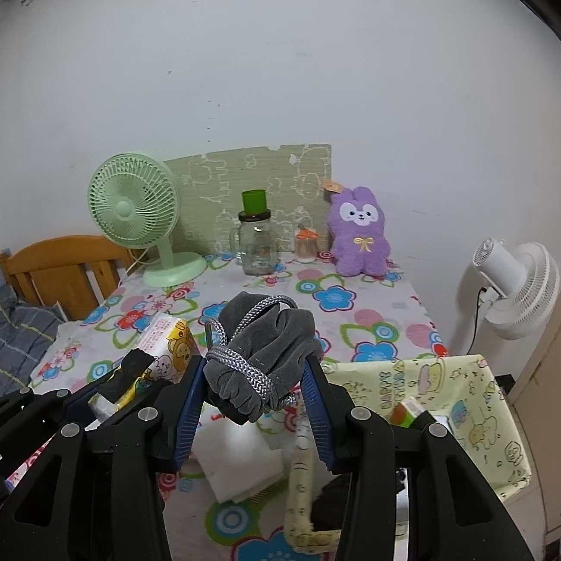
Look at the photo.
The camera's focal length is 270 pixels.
**Question:** To put the grey drawstring pouch on the opposite side of the green fan in the camera's view, should it be moved right or left?
**Answer:** left

**Question:** If the picture loses rows of pixels from its top, does the green fan outlast the grey drawstring pouch?
**Answer:** no

**Question:** Should a planner that only sees the left half of the picture be able to grasp the green fan?
**Answer:** yes

**Question:** If the purple plush bunny were shoved sideways into the grey drawstring pouch, which side of the purple plush bunny would take the hit, right or left, as the camera sees it?
**Answer:** left

**Question:** To photograph it on a seamless paper sweep, which of the purple plush bunny or the grey drawstring pouch would need the shorter sheet?
**Answer:** the grey drawstring pouch

**Question:** Is it a mistake to try to cover the grey drawstring pouch with a cloth cut exactly to the outline of the purple plush bunny?
**Answer:** no

